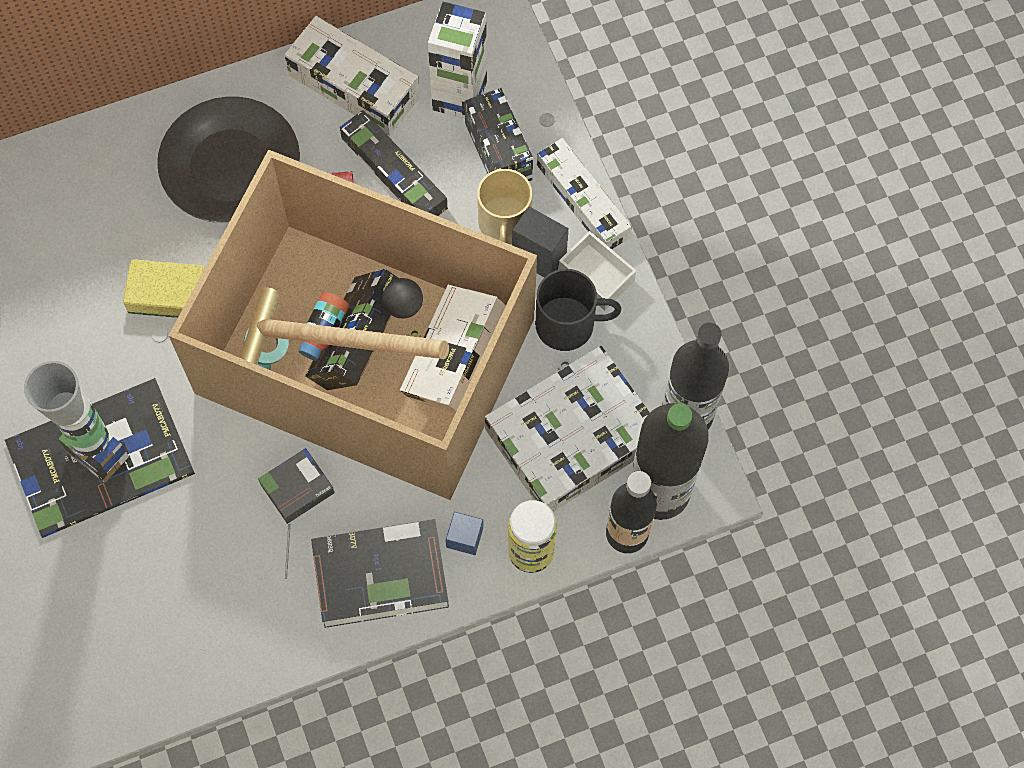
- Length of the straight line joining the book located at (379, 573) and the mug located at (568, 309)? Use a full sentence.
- The direct distance between the book located at (379, 573) and the mug located at (568, 309) works out to 48 centimeters.
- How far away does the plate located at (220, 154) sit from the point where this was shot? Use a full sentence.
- The camera is separated from the plate located at (220, 154) by 274 centimeters.
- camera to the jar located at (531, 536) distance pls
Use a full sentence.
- The image puts the jar located at (531, 536) at a depth of 238 centimeters.
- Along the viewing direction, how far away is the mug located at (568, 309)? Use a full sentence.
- Along the camera's viewing axis, the mug located at (568, 309) is 265 centimeters out.
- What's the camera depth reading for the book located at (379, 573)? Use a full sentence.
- The camera depth at the book located at (379, 573) is 248 centimeters.
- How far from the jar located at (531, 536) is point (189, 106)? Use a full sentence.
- The direct distance between point (189, 106) and the jar located at (531, 536) works out to 90 centimeters.
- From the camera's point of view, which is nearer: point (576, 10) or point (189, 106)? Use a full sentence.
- Of point (576, 10) and point (189, 106), the one in front from the camera's view is point (189, 106).
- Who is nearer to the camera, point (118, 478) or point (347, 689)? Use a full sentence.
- The nearer to the camera, of point (118, 478) and point (347, 689), is point (118, 478).
